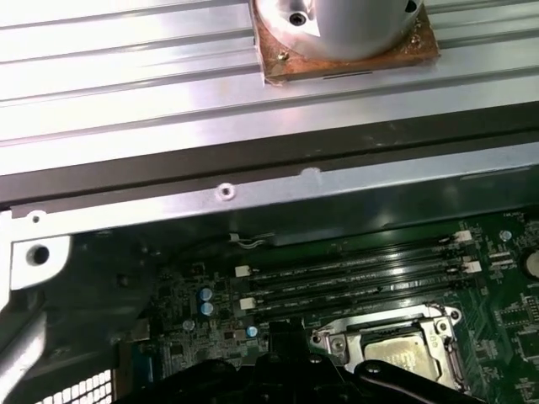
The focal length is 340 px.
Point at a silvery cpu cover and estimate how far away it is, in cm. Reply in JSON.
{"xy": [383, 323], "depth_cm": 21.8}
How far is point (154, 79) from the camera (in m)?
0.290
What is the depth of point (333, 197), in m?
0.091
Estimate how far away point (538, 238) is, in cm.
23.5
